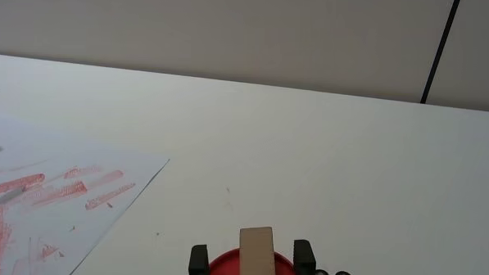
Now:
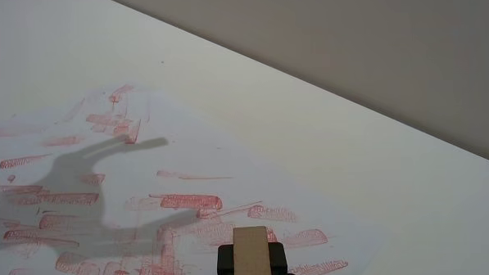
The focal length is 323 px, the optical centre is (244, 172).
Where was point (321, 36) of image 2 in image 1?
[122, 29]
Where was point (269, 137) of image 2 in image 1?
[87, 120]
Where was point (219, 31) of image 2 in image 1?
[50, 49]
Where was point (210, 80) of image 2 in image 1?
[42, 92]
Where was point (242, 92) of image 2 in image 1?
[69, 93]
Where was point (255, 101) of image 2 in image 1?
[80, 96]
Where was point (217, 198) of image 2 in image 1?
[41, 174]
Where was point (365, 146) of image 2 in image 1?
[166, 103]
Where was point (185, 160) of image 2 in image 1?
[15, 157]
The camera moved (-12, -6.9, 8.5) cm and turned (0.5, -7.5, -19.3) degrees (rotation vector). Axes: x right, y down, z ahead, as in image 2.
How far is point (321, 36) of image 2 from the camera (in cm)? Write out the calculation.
Match in image 1: (122, 29)
Lens distortion: small
Corrected for the turn = (122, 29) rotated by (-0.5, 7.5, 19.3) degrees = (219, 12)
Parallax in x = 219 - 321 = -102 px
Pixels from centre = 219 - 244 = -25 px
Depth = (focal length * move right - pixels from centre * move ahead) / parallax = (323 * (-12) - (-25) * 8.5) / (-102) = (-3876 - (-212.5)) / (-102) = -3663.5 / (-102) = 35.9 cm
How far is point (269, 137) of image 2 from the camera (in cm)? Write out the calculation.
Match in image 1: (87, 120)
Lens distortion: small
Corrected for the turn = (87, 120) rotated by (-0.5, 7.5, 19.3) degrees = (160, 86)
Parallax in x = 160 - 269 = -109 px
Pixels from centre = 160 - 244 = -84 px
Depth = (focal length * move right - pixels from centre * move ahead) / parallax = (323 * (-12) - (-84) * 8.5) / (-109) = (-3876 - (-714)) / (-109) = -3162 / (-109) = 29.0 cm
